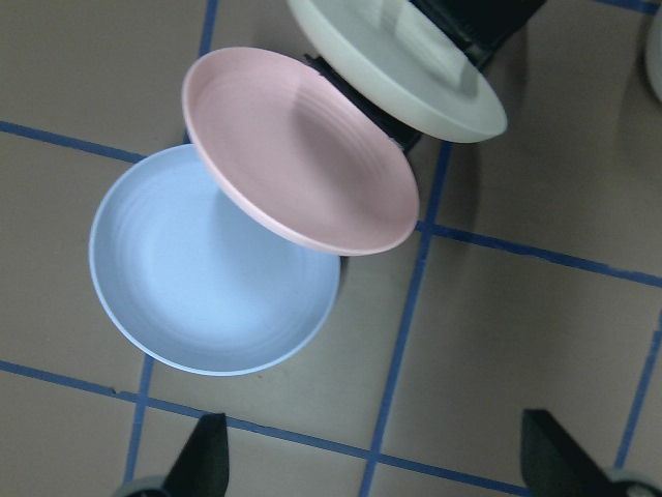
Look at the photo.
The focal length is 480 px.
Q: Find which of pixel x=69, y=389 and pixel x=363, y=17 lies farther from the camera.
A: Pixel x=69, y=389
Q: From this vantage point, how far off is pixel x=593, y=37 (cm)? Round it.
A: About 44 cm
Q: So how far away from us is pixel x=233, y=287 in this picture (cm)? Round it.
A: About 44 cm
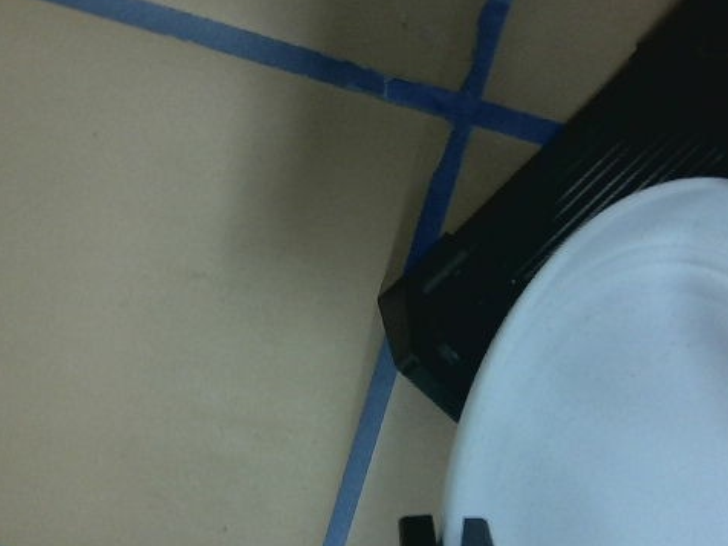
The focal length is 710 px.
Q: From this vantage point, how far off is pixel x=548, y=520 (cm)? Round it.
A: About 19 cm
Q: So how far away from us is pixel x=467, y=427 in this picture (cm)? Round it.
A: About 18 cm
